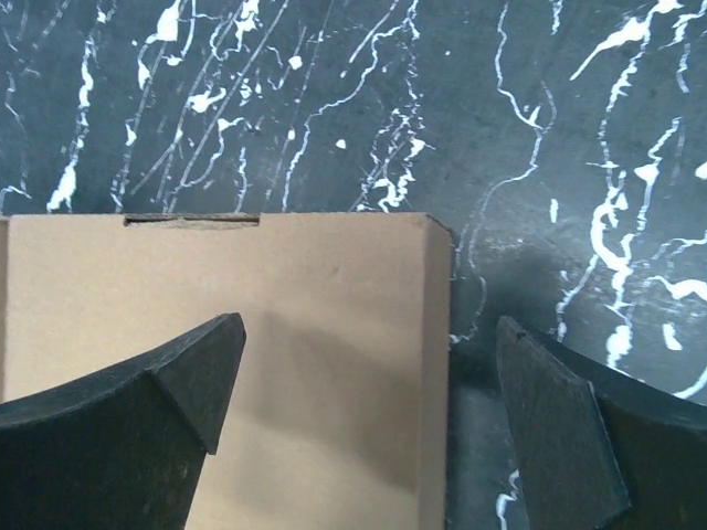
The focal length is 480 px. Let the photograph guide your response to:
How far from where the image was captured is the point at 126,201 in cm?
27.2

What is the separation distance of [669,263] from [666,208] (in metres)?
0.022

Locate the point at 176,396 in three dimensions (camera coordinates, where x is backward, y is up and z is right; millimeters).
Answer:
(-107, -29, -38)

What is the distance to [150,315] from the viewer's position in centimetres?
18.9

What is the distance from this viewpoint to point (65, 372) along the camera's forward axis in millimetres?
202

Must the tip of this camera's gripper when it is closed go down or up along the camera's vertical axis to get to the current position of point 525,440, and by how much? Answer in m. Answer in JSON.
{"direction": "down", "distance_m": 0.025}

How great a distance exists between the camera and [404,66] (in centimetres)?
22.1

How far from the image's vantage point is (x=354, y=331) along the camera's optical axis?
0.161 metres

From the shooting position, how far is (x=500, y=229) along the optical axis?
0.675 ft

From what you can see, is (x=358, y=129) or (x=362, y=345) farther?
(x=358, y=129)

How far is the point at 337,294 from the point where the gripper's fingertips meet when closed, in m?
0.019

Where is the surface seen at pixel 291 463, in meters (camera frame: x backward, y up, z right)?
(-0.168, -0.069, -0.021)

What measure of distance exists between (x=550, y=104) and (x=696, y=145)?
2.36 inches

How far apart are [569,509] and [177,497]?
0.271 ft

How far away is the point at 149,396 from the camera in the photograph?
0.315ft

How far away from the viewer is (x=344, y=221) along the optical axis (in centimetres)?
16.3

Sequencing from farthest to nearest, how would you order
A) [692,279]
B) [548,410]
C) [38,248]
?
[38,248]
[692,279]
[548,410]

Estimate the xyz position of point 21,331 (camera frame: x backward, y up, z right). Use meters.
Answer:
(-0.211, -0.028, -0.139)

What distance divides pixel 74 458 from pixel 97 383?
2.3cm

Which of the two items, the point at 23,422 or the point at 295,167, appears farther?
the point at 295,167

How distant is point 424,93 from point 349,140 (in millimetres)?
41

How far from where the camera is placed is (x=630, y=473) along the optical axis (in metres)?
0.066

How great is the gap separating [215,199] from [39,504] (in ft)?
0.655

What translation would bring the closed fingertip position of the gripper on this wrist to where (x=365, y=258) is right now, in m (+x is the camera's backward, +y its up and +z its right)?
(-0.011, 0.021, 0.000)

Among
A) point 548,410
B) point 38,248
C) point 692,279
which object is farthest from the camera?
point 38,248

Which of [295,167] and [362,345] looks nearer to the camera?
[362,345]

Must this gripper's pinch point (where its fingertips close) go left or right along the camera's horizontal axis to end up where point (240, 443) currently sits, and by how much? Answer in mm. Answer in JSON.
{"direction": "left", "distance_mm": 44}
